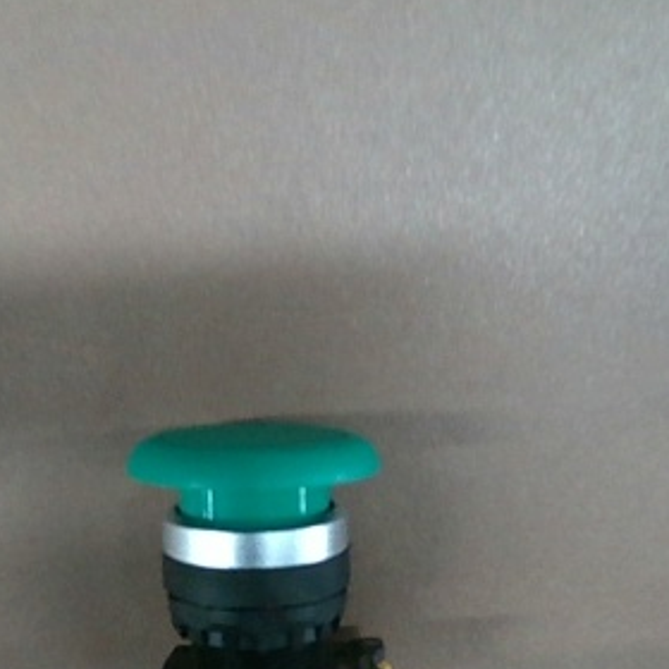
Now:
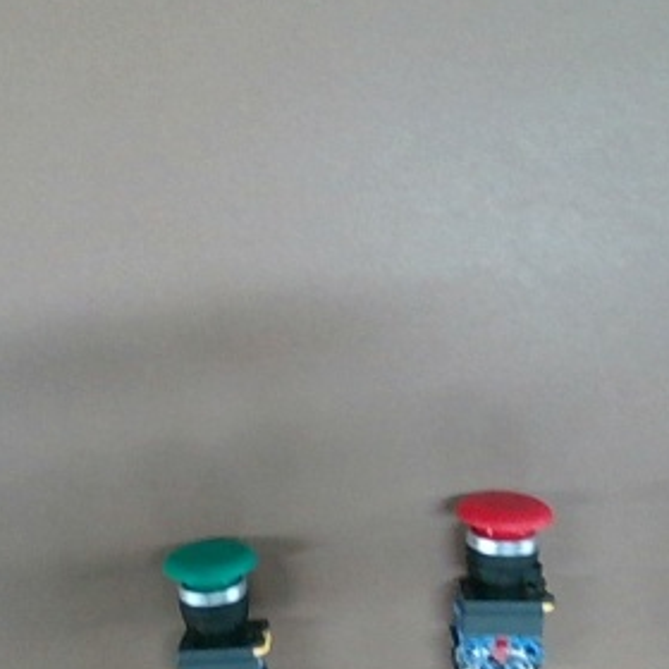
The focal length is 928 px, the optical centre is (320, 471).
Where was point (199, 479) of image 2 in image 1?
[228, 265]
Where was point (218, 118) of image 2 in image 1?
out of view
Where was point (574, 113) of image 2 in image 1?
out of view
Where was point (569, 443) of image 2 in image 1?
out of view
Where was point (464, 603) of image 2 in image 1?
out of view
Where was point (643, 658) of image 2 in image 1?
out of view
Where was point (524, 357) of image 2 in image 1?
out of view
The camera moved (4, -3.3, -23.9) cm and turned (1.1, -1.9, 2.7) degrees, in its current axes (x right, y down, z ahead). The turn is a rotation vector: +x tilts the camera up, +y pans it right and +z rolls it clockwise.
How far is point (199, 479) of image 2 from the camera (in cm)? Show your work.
In image 1: (228, 265)
Lens distortion: small
With the camera's turn undone = (228, 265) rotated by (-1.1, 1.9, -2.7) degrees = (250, 288)
Shift in y = 288 - 479 = -191 px
Pixels from centre = 288 - 471 = -183 px
Depth = (focal length * move down - pixels from centre * move ahead) / shift = (928 * (-3.3) - (-183) * (-23.9)) / (-191) = (-3062.4 - 4373.7) / (-191) = -7436.1 / (-191) = 38.9 cm
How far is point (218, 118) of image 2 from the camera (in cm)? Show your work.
In image 1: out of view, so can't triangulate
Estimated depth: about 36.1 cm
